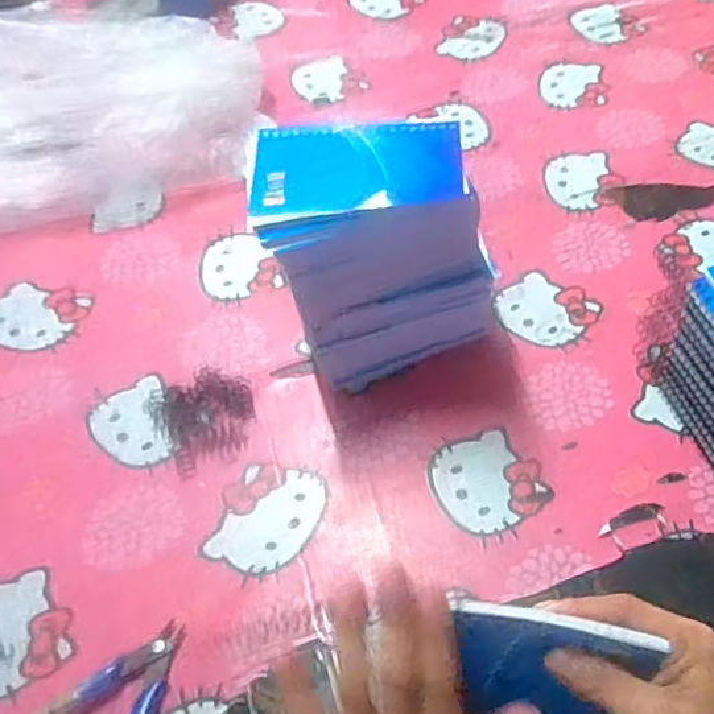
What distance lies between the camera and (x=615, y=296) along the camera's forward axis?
0.617 m

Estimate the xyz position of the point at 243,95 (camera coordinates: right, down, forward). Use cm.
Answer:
(-10.0, -25.0, 80.0)

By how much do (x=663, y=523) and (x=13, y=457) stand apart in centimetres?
47.5

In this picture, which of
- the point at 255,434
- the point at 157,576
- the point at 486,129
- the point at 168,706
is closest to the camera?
the point at 168,706

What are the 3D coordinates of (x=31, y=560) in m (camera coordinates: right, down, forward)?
(-0.213, 0.141, 0.552)

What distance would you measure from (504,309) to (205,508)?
28.0cm

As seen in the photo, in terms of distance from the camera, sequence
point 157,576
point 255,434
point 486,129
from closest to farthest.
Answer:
point 157,576 < point 255,434 < point 486,129

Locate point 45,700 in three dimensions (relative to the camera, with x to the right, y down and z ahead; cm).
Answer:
(-18.3, 21.1, 48.6)

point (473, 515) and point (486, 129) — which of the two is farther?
point (486, 129)

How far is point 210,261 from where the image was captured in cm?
71.2

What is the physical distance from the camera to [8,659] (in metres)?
0.509

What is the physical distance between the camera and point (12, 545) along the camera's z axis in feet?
1.842

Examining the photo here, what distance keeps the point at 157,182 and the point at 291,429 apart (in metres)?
0.304

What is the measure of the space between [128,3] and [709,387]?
2.658ft

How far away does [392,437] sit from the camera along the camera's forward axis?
562 millimetres

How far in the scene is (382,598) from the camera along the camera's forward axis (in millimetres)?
353

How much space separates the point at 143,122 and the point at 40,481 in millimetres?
338

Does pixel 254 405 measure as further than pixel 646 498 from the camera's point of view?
Yes

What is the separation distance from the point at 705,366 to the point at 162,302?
0.449 meters

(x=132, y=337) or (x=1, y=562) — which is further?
(x=132, y=337)

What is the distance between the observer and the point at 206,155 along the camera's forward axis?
754 millimetres

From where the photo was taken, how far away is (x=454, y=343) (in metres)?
0.565

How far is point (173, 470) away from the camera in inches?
22.70
